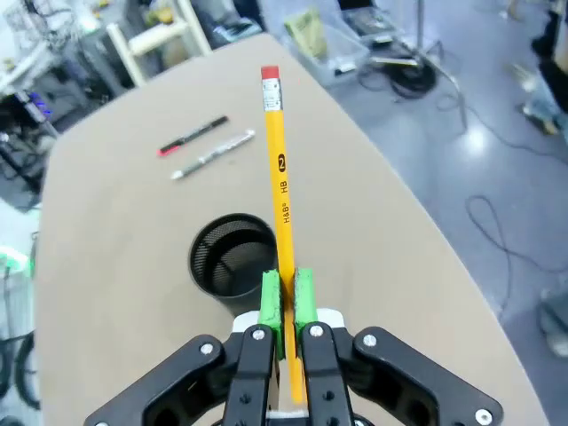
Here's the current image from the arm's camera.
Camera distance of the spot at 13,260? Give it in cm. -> 59.0 centimeters
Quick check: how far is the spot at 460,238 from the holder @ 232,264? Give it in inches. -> 48.1 inches
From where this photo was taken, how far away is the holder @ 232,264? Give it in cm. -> 32.4 centimeters
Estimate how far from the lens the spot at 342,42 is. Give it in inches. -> 77.2 inches
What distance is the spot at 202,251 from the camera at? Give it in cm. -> 29.3 centimeters
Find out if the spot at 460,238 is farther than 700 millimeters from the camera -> yes
